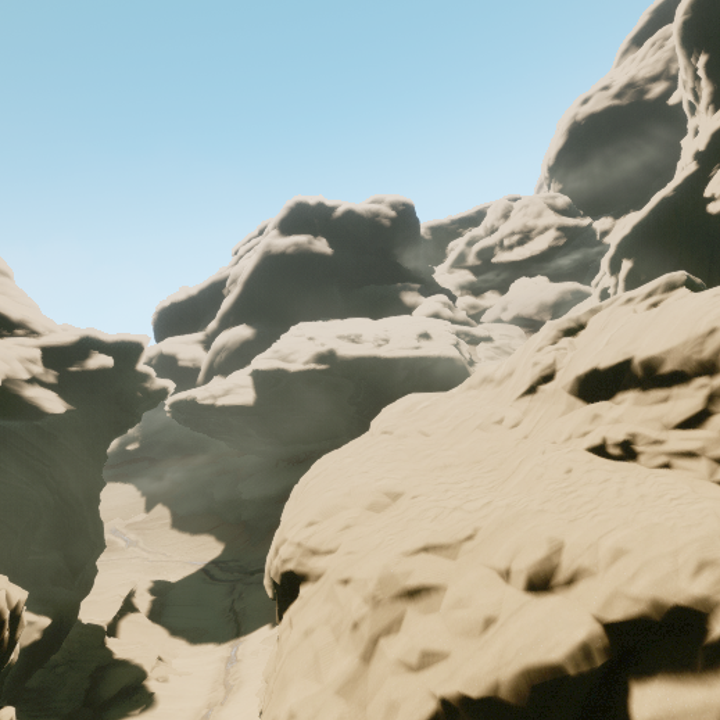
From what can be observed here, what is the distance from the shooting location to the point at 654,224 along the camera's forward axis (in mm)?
40737

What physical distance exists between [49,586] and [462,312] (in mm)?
63420

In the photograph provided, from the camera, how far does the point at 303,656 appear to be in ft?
37.7

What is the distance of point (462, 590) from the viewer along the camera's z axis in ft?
36.2

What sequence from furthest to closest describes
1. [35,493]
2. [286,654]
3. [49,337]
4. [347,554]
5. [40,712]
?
1. [49,337]
2. [35,493]
3. [40,712]
4. [347,554]
5. [286,654]

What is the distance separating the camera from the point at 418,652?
10333 mm

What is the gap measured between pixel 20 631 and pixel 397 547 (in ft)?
38.9

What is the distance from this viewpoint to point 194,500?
57319 mm

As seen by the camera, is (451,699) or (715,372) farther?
(715,372)

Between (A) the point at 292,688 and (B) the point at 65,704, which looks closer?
(A) the point at 292,688

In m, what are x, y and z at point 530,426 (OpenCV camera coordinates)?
(6.75, 2.61, 17.44)

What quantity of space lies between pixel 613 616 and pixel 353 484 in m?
9.21

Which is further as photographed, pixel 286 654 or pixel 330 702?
pixel 286 654

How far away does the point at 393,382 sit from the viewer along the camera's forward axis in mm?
48470

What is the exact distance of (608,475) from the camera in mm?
12615

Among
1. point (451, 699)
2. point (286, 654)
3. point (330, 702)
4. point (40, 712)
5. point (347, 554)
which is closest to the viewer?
point (451, 699)

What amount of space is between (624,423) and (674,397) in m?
1.61

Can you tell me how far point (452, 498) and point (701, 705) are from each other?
7.47m

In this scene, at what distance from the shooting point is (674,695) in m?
8.08

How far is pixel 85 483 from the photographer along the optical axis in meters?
28.7

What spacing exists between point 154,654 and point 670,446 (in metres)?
30.5

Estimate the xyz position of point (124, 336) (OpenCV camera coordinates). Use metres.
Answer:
(-17.62, -1.80, 33.55)

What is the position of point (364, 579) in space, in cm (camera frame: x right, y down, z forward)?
(13, 598, 1227)
